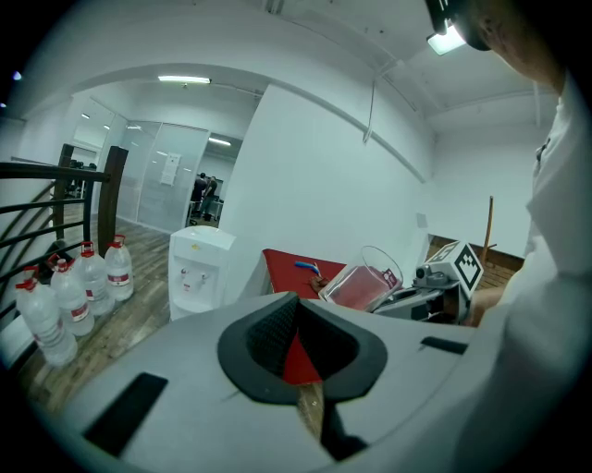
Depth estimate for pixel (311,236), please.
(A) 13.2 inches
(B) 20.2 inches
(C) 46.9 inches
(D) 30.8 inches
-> (C)
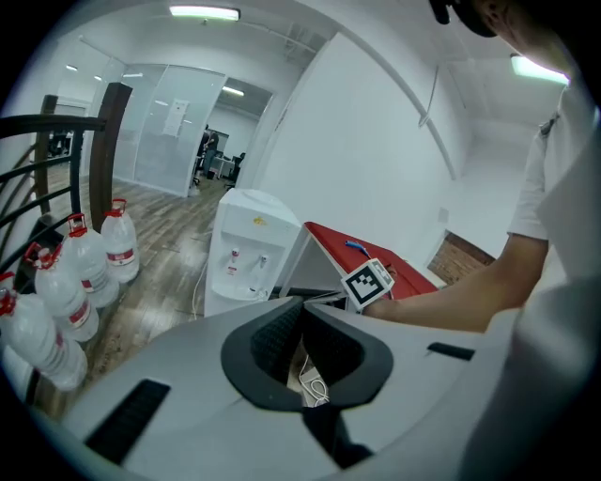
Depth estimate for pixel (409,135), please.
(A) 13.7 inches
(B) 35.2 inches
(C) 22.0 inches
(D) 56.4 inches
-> (B)
